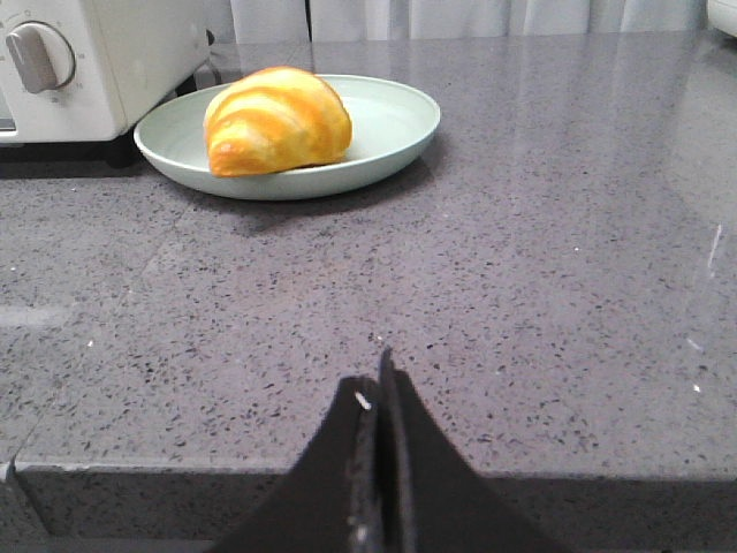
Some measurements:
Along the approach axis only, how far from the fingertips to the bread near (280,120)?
approximately 19.3 centimetres

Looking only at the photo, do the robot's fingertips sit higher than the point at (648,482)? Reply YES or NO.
YES

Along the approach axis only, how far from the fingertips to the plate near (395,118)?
approximately 32.5 centimetres

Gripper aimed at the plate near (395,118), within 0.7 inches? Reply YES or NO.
NO

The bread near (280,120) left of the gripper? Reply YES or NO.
YES

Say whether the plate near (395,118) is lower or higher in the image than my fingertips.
higher

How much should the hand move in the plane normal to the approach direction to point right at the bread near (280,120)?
4.7 centimetres to the left, 3.8 centimetres up

